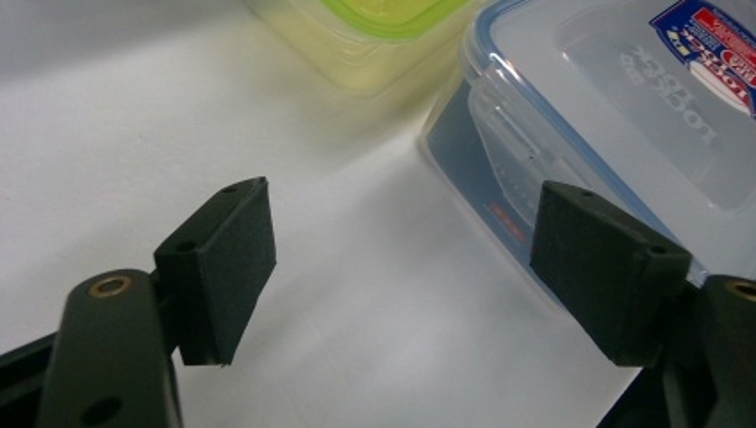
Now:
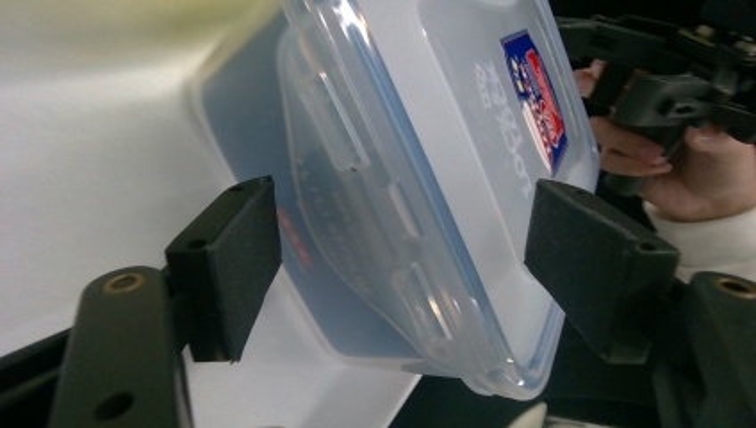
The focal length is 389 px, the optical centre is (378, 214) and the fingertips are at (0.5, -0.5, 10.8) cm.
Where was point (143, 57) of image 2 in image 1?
[393, 132]
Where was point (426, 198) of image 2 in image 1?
[584, 159]
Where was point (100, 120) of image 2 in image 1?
[378, 174]
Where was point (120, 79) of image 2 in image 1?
[381, 149]
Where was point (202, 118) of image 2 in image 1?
[430, 157]
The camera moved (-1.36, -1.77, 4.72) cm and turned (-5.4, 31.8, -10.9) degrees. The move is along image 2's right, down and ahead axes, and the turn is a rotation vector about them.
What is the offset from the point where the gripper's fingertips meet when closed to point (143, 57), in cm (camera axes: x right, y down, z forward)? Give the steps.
In image 1: (393, 132)
Lens distortion: small, but the shift is too small to rely on once the turn is undone
Depth: about 11.0 cm
Right of the camera = (x - centre x) * depth / focal length = (143 - 378) * 11.0 / 389 = -6.6 cm
Down from the camera = (y - centre y) * depth / focal length = (57 - 214) * 11.0 / 389 = -4.4 cm
From the fingertips = (right, down, depth) - fingertips = (-6.6, -4.4, 11.0) - (0.5, -0.5, 10.8) = (-7.1, -3.9, 0.2) cm
Would the fingertips close on that exact spot? no
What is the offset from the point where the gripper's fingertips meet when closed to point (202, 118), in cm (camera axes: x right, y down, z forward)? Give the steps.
In image 1: (430, 157)
Lens distortion: small, but the shift is too small to rely on once the turn is undone
Depth: about 11.8 cm
Right of the camera = (x - centre x) * depth / focal length = (202 - 378) * 11.8 / 389 = -5.3 cm
Down from the camera = (y - centre y) * depth / focal length = (118 - 214) * 11.8 / 389 = -2.9 cm
From the fingertips = (right, down, depth) - fingertips = (-5.3, -2.9, 11.8) - (0.5, -0.5, 10.8) = (-5.8, -2.4, 1.0) cm
Would the fingertips close on that exact spot? no
